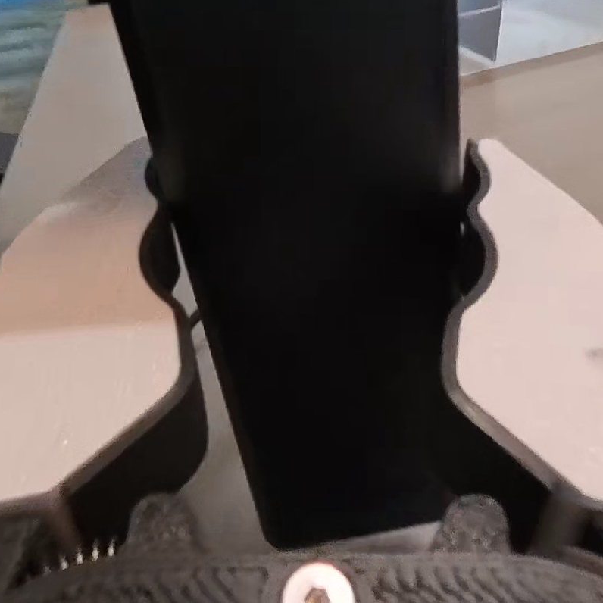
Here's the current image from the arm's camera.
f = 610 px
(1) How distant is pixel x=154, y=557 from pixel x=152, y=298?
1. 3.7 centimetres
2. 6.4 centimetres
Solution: 1
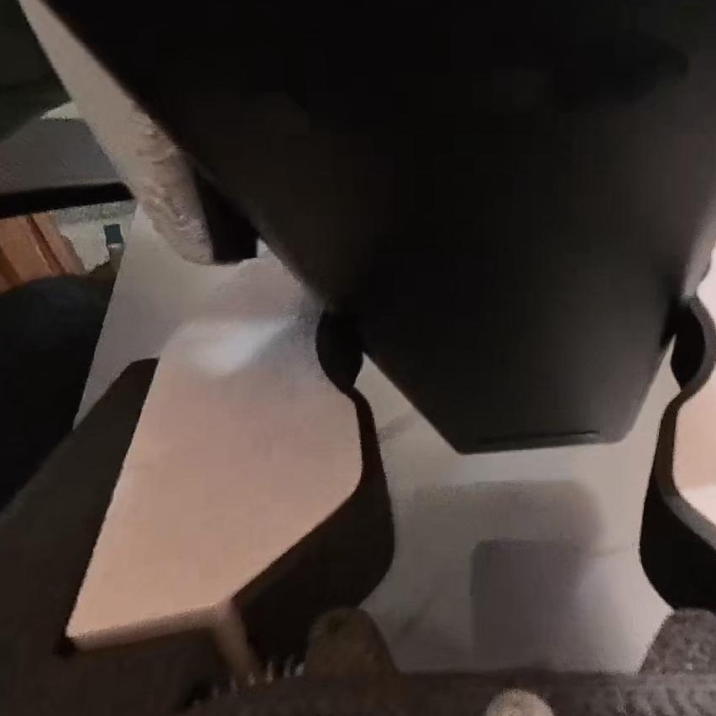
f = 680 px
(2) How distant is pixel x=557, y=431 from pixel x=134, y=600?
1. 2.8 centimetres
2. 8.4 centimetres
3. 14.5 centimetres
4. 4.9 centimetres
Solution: 2
